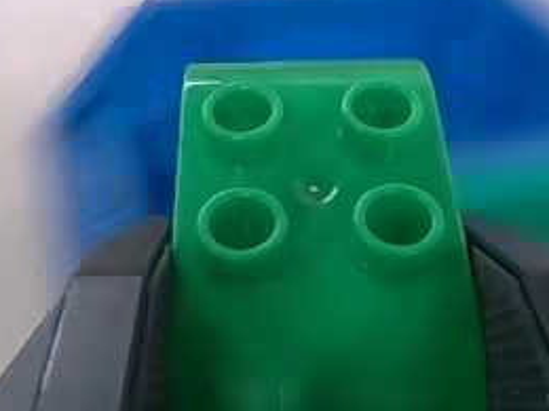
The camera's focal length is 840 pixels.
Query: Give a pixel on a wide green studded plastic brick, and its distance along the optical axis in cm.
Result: [317, 283], 8 centimetres
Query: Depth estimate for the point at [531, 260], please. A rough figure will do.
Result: ~8 centimetres
